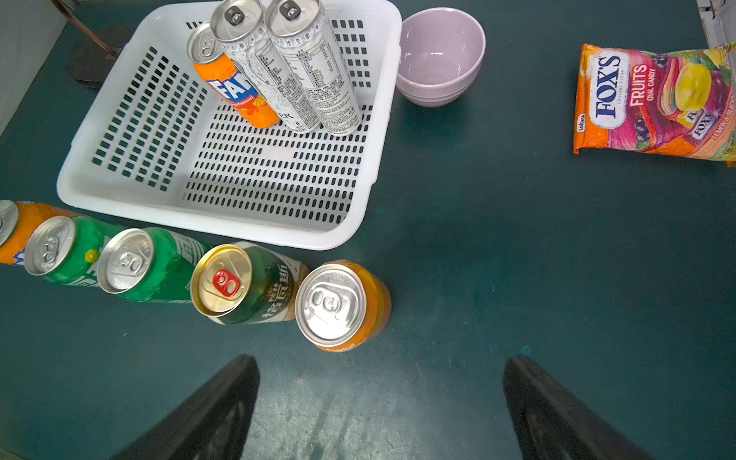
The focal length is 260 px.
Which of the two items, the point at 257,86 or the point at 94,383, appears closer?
the point at 257,86

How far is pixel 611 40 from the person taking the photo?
35.5 centimetres

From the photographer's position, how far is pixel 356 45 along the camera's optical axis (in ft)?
1.067

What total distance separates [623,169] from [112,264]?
21.33 inches

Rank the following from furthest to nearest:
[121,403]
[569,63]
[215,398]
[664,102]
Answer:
[569,63] > [121,403] > [664,102] > [215,398]

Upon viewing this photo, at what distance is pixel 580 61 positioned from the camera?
33.6 cm

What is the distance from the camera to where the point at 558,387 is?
0.076m

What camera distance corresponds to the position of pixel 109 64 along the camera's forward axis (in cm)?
47.7

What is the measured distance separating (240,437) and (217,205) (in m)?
0.345

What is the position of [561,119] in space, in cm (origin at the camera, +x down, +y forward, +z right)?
(-12.7, 33.3, 24.1)

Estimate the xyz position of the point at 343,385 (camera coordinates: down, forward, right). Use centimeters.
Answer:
(16.3, 28.1, -3.4)

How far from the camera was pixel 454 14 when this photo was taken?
0.326m

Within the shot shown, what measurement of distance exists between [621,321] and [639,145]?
0.187 meters

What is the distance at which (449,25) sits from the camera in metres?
0.337

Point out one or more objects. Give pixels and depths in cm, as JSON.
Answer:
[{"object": "candy bag", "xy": [653, 99], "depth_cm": 29.1}]

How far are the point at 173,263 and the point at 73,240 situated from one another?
3.96 inches

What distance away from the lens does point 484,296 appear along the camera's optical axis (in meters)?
0.286

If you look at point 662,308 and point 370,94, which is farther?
point 370,94
